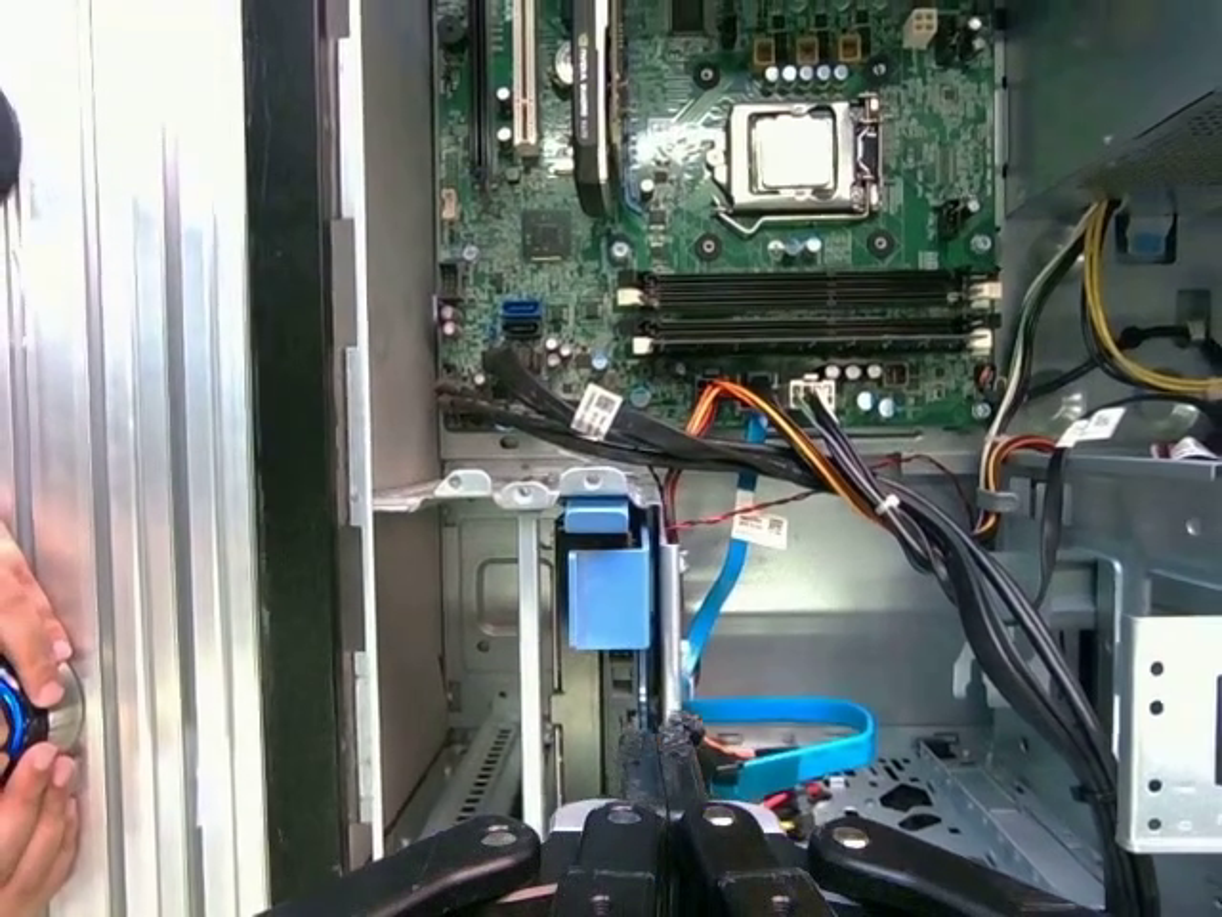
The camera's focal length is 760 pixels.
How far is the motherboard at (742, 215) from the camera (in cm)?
33.3
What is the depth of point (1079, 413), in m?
0.335
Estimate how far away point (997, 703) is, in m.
0.291
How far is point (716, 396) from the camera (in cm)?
30.3
